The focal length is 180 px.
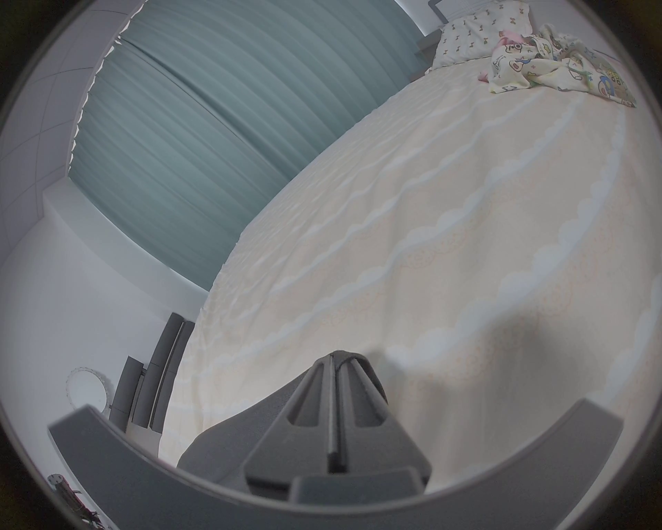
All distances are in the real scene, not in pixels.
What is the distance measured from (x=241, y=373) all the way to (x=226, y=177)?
1.56 m

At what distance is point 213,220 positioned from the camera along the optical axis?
148.3 cm

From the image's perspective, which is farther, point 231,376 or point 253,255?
point 253,255

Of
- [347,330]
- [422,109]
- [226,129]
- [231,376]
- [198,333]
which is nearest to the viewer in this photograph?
[347,330]

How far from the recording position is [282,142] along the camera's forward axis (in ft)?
3.79

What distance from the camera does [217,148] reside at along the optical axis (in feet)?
3.60

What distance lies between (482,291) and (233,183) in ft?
5.48

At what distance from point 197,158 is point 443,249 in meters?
1.76

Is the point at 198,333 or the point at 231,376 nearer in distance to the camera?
the point at 231,376

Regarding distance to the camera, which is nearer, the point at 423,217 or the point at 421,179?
the point at 423,217

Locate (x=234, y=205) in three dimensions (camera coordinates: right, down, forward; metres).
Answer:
(-0.859, -0.530, 1.435)

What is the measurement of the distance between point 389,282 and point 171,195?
198.3cm

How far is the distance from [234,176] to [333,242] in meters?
1.49

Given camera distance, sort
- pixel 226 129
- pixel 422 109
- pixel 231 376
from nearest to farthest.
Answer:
pixel 231 376
pixel 422 109
pixel 226 129

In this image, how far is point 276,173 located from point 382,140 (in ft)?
3.81

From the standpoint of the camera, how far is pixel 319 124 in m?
1.10

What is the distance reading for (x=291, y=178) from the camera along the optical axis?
1327mm

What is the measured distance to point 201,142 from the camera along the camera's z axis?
1.04 meters

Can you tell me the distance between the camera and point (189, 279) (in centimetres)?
182.3

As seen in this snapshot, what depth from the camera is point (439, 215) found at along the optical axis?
5.23 inches

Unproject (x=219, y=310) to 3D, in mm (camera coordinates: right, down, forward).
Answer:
(-298, 120, 426)

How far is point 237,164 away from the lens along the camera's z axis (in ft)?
3.96

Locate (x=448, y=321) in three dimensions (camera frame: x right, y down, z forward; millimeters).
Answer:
(67, 32, 87)
